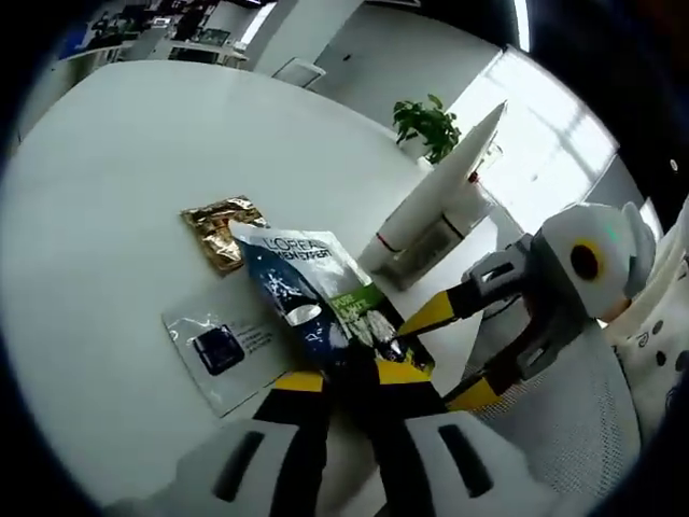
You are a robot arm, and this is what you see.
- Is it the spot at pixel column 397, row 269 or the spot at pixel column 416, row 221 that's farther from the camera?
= spot at pixel column 397, row 269
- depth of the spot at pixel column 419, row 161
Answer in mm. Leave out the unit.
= 1078
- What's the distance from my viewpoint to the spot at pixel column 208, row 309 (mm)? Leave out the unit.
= 108
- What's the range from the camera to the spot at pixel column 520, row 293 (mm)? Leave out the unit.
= 133
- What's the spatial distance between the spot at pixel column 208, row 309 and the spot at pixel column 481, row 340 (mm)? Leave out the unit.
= 309
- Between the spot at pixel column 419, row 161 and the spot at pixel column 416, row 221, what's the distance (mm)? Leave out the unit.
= 1066
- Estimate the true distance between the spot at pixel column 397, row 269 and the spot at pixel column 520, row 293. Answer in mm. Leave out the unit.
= 116
